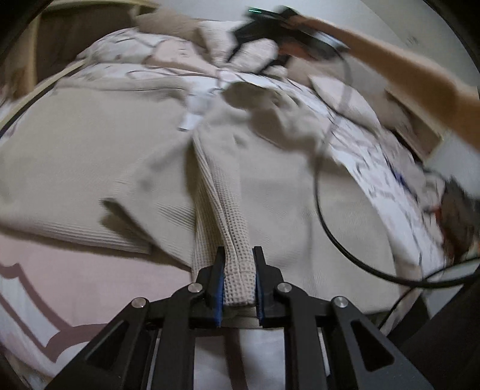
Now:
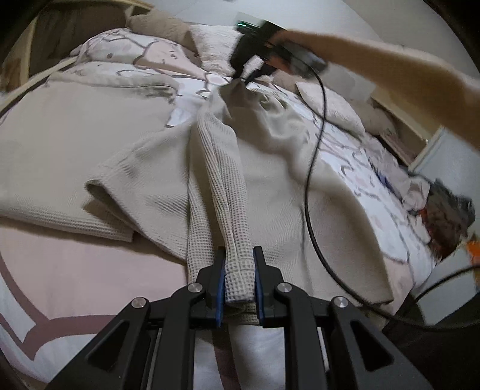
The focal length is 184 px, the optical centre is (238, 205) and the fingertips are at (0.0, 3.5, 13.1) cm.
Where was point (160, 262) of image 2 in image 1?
[175, 272]
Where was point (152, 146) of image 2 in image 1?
[164, 156]
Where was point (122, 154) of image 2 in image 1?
[136, 168]
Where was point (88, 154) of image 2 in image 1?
[101, 165]
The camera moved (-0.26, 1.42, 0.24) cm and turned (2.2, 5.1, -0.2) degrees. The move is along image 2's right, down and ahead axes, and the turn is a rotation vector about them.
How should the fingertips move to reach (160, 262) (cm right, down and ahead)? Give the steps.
Match in image 1: (175, 272)
Lens distortion: large, but it has little effect on this depth
With the camera's turn undone = (175, 272) rotated by (-2.2, -5.1, 0.2) degrees = (155, 282)
Disparity in y = 282 - 262 = 20 px
Pixels from centre = 282 - 205 = 77 px
Depth = (focal length * move down - pixels from centre * move ahead) / disparity = (184 * 1.42 - 77 * 0.24) / 20 = (261.28 - 18.48) / 20 = 242.8 / 20 = 12.1 cm
Right of the camera ≈ -5.7 cm
Down from the camera ≈ 4.2 cm
From the fingertips = (right, down, depth) - fingertips = (-5.7, 4.2, 12.1) - (0.0, 3.5, 13.1) = (-5.7, 0.7, -1.0) cm
Would the fingertips close on that exact spot? no
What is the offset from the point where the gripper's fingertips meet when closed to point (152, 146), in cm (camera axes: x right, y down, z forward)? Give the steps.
Match in image 1: (164, 156)
Lens distortion: too large to triangulate
Estimated depth ≈ 14.5 cm
Right of the camera ≈ -7.6 cm
Down from the camera ≈ -5.2 cm
From the fingertips = (right, down, depth) - fingertips = (-7.6, -5.2, 14.5) - (0.0, 3.5, 13.1) = (-7.6, -8.7, 1.4) cm
Would the fingertips close on that exact spot? no
